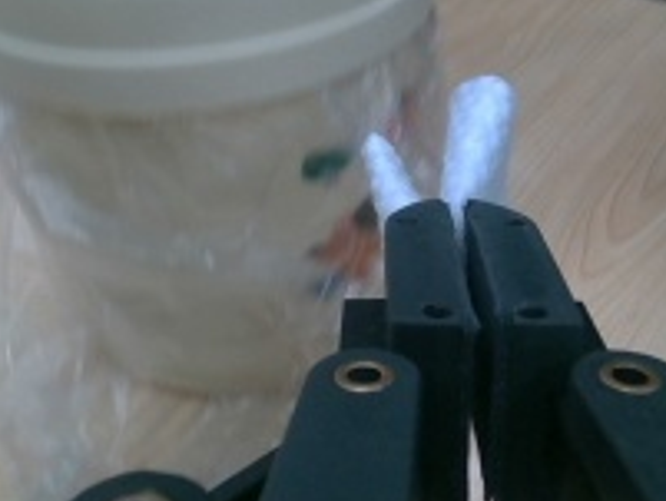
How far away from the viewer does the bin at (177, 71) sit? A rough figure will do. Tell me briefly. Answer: Depth: 165 millimetres.
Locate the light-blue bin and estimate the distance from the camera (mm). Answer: I can't tell, because I don't see any light-blue bin.
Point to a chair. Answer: I don't see any chair in this image.
